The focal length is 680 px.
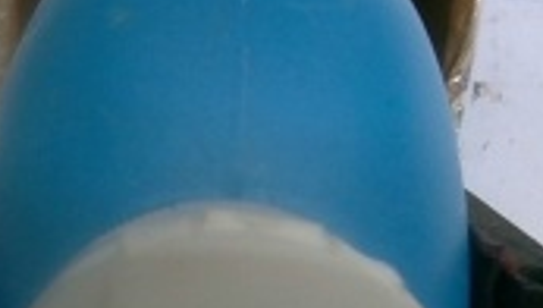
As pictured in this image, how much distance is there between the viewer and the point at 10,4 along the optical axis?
13.6cm

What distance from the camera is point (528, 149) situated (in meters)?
0.331

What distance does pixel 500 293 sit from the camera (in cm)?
8.2

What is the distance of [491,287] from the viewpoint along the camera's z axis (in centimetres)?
8.3

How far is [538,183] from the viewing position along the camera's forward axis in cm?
33.3

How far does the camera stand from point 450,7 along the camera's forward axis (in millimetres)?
153

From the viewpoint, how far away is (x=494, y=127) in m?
0.328

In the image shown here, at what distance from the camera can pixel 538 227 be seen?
33.4 cm
